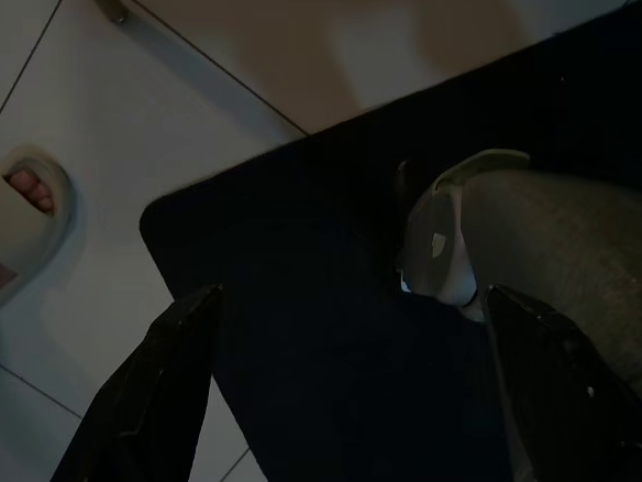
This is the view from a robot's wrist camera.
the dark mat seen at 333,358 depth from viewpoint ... 664 millimeters
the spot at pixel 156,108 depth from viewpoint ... 587 millimeters
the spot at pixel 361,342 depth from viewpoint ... 659 millimeters
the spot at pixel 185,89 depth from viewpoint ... 585 millimeters
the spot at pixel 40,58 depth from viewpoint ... 564 millimeters
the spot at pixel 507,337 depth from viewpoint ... 101 millimeters
